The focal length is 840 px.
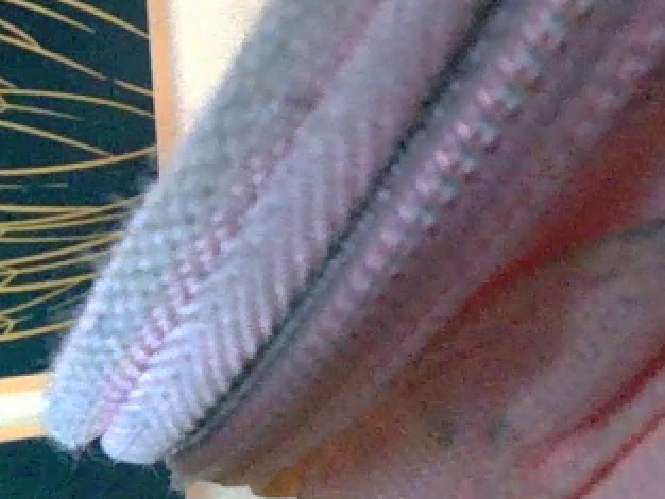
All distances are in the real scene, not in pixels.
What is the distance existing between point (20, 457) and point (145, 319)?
1.871 feet

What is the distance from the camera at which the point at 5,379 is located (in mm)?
586

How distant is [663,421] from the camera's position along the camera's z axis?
6.4cm

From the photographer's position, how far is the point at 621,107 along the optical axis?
6.1 centimetres

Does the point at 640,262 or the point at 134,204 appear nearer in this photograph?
the point at 640,262

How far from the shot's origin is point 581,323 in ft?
0.22

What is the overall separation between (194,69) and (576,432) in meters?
0.61

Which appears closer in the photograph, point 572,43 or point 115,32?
point 572,43

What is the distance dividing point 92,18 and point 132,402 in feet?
1.96

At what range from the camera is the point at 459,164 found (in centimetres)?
6.2

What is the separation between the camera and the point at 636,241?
0.215 feet

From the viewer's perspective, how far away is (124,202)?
0.62m

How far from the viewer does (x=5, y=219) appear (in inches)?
23.29

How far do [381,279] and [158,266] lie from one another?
0.057 ft

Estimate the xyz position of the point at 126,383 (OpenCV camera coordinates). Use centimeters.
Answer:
(-1.7, 1.1, 7.2)

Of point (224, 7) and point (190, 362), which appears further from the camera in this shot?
point (224, 7)

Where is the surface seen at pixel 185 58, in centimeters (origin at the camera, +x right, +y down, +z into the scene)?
(-11.1, -14.6, 64.0)

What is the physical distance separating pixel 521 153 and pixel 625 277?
0.01 m

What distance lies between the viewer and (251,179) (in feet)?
0.21

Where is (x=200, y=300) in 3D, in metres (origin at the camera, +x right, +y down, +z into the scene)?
(-0.010, 0.004, 0.067)
